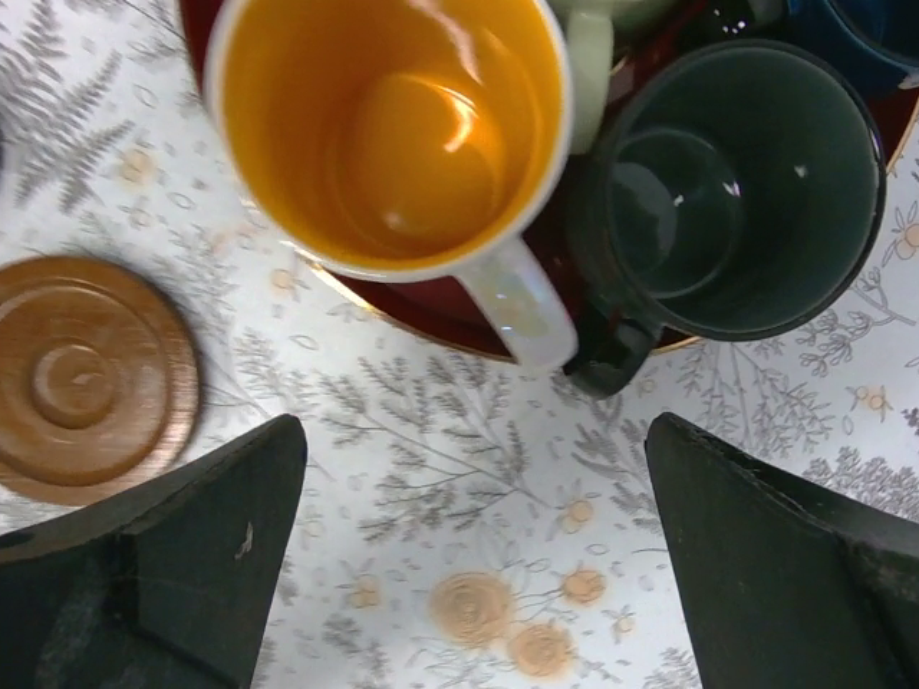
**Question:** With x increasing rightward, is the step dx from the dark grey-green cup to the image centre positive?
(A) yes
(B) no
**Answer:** (B)

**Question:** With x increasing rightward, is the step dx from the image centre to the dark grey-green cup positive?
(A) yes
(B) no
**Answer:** (A)

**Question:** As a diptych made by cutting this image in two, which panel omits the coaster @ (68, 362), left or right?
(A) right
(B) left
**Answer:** (A)

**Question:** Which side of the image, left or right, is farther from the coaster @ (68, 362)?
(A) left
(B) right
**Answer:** (B)

